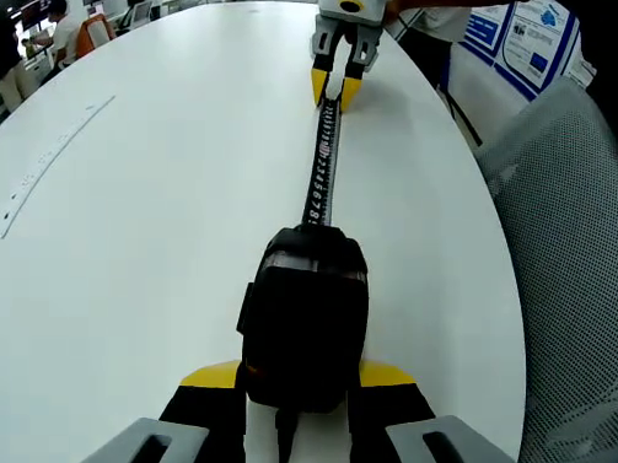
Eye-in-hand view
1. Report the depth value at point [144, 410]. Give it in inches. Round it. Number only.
4
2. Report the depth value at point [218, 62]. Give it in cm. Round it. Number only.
39
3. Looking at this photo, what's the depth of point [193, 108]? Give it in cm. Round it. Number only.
29
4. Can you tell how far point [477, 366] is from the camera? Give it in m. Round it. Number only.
0.15
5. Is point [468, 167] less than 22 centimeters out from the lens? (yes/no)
no
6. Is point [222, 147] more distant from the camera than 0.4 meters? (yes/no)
no
